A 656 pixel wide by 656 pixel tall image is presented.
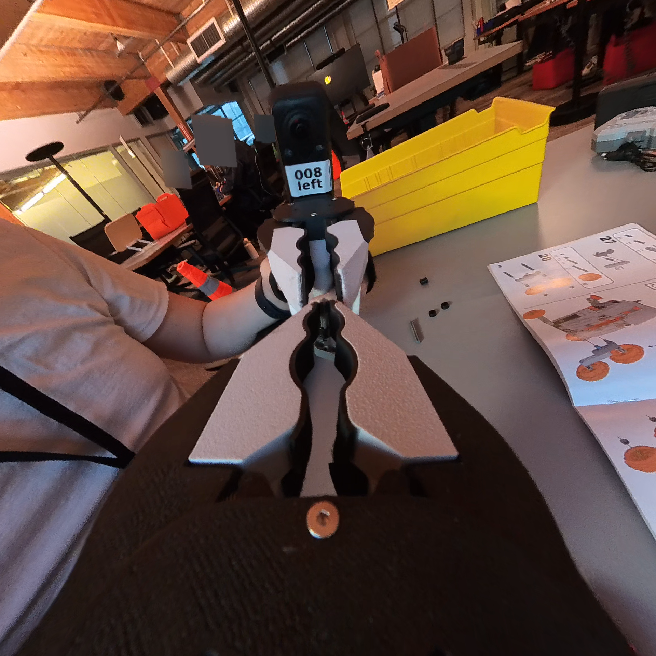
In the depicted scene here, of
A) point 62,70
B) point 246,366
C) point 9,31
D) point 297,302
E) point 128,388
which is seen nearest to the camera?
point 246,366

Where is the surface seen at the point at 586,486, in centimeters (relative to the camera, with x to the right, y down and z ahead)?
(13.8, 8.4, 14.7)

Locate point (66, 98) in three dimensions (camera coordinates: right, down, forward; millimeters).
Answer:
(-4466, -3923, 4706)

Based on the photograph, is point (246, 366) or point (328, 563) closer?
point (328, 563)

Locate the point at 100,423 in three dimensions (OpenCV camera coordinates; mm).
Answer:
(-224, 94, 271)

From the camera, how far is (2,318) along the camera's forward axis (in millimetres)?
241

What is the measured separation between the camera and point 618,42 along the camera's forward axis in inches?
90.97

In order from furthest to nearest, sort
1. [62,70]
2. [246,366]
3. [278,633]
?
[62,70], [246,366], [278,633]

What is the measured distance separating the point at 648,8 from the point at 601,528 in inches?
160.72

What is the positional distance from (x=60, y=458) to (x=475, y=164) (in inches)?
20.43

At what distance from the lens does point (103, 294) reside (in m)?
0.341

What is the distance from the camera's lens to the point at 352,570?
0.044 m

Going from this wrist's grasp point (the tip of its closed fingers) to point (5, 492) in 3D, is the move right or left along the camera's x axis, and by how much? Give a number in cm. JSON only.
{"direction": "left", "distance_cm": 24.3}

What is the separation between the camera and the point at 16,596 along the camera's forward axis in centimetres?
19.9

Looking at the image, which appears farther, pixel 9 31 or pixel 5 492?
pixel 9 31

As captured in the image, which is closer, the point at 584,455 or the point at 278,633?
the point at 278,633

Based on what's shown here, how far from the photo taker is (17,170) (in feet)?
13.101

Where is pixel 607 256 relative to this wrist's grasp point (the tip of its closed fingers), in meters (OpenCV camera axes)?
(0.254, -0.052, 0.095)

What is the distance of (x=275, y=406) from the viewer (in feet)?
0.253

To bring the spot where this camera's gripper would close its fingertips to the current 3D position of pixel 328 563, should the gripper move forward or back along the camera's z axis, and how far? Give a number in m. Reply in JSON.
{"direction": "back", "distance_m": 0.108}

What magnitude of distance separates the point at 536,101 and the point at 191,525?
4.554m

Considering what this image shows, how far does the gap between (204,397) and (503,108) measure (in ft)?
1.882

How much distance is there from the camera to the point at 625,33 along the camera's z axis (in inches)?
89.35

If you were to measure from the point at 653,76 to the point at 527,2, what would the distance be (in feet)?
19.744

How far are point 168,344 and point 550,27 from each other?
215.24 inches

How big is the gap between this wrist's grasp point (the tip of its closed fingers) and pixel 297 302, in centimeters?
1.6

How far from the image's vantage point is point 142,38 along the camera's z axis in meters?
4.840
